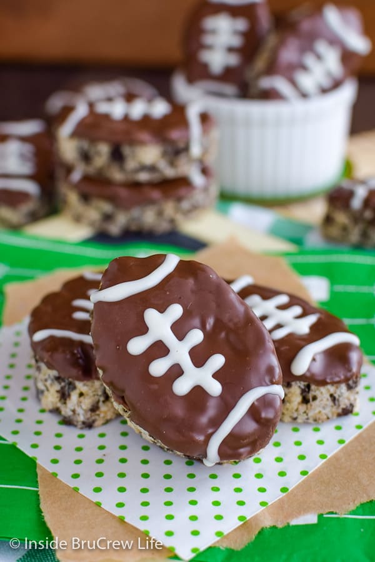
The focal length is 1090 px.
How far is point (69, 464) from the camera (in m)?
0.333
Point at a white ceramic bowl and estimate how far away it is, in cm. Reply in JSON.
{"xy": [277, 141], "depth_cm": 56.2}
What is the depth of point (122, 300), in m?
0.321
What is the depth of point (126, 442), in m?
0.342
